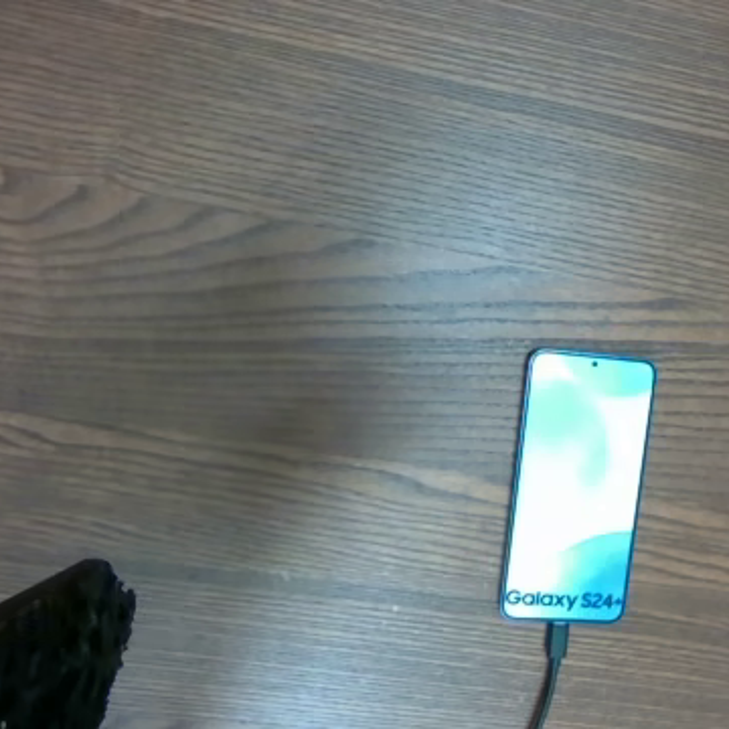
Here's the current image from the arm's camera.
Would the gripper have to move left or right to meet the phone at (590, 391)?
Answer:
right
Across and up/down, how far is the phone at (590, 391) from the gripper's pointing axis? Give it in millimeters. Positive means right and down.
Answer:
[82, 105]
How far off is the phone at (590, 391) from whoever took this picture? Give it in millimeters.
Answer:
373
